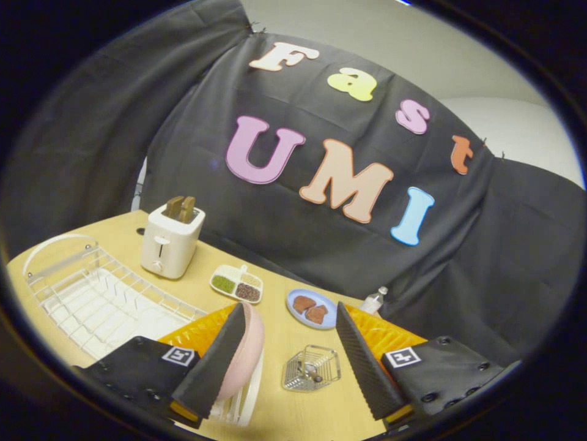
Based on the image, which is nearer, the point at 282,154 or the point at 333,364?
the point at 333,364

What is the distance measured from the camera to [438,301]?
0.840 meters

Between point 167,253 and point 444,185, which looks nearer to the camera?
point 167,253

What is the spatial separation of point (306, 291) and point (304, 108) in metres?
0.855

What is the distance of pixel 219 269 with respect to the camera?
59.5cm

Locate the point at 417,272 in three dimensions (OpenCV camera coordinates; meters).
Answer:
(0.670, 0.314, 0.901)

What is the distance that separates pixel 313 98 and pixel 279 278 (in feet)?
2.915

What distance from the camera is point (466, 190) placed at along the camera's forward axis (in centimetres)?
82.5

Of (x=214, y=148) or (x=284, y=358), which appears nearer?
(x=284, y=358)

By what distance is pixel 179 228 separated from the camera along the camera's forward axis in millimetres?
421

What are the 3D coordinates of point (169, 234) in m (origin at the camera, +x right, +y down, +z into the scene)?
(-0.291, 0.034, 0.405)

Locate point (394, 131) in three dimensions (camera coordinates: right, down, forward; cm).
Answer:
(47.0, -48.3, 76.8)

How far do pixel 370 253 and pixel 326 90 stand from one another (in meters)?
0.893

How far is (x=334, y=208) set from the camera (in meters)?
0.834

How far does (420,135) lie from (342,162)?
47.6 cm

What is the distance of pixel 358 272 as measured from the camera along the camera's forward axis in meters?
0.884

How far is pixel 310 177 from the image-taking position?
0.807 metres

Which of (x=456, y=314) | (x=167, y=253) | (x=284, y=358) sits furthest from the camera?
(x=456, y=314)

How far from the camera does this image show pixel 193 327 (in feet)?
0.303

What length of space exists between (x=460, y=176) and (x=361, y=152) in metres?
0.650

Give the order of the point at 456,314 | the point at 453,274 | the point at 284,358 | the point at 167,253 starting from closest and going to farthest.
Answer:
the point at 284,358 → the point at 167,253 → the point at 456,314 → the point at 453,274

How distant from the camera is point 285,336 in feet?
1.429

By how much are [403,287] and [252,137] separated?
1.118m
